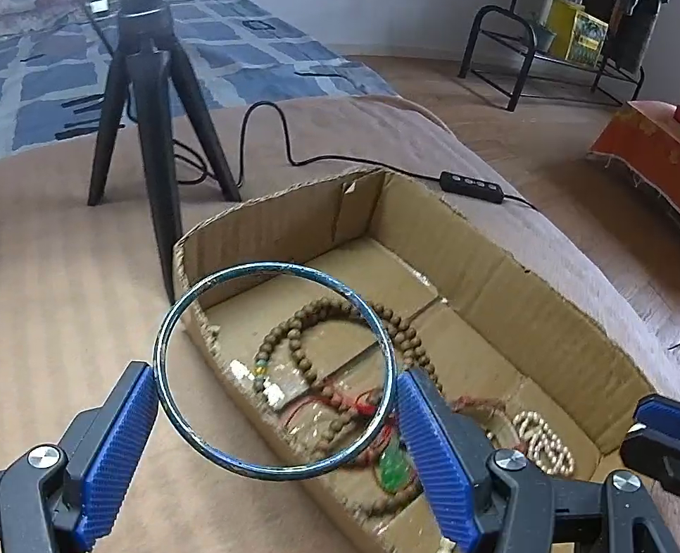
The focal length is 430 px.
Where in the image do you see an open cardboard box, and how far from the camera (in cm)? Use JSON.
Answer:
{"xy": [496, 294], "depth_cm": 26.7}

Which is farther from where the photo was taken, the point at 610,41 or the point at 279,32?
the point at 610,41

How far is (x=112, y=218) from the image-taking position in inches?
11.71

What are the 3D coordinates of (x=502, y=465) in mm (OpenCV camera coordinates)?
(34, 38, 77)

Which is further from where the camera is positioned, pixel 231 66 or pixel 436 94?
pixel 436 94

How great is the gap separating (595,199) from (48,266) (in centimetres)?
144.7

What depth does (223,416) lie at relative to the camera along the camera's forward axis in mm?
213

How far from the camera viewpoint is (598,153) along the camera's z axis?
4.474 feet

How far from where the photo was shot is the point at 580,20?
1.53 meters

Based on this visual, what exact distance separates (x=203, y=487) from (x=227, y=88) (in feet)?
1.59

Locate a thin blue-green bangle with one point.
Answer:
[265,266]

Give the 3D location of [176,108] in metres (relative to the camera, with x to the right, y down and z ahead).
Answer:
(-0.182, -0.191, 0.441)

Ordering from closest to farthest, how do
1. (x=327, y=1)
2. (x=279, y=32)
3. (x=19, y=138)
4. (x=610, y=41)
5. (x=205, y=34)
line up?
(x=19, y=138), (x=205, y=34), (x=279, y=32), (x=327, y=1), (x=610, y=41)

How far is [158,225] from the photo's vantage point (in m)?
0.24

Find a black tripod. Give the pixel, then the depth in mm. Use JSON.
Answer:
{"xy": [145, 112], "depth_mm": 209}

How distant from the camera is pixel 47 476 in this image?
0.06 meters

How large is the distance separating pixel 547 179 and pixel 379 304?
1.19m

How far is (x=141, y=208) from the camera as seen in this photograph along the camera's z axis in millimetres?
311

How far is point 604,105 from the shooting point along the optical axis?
7.320 feet

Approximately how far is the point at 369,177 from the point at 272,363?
0.14 m
